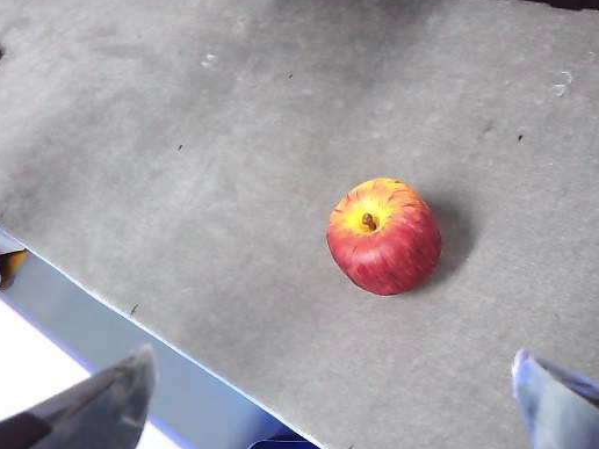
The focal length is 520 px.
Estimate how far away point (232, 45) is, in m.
0.53
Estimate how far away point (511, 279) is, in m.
0.34
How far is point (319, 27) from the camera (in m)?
0.49
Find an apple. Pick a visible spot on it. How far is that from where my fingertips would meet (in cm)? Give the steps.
Where the fingertips would meet: at (338, 364), depth ≈ 13.4 cm
Apple: at (382, 227), depth ≈ 31.5 cm
Ahead = object depth − fingertip depth = 31.5 − 13.4 = 18.1 cm
Right of the fingertips ≈ 2.6 cm
Down from the fingertips ≈ -4.8 cm
Total distance = √(ahead² + right² + down²) = √(18.1² + 2.6² + (-4.8)²) = 18.9 cm
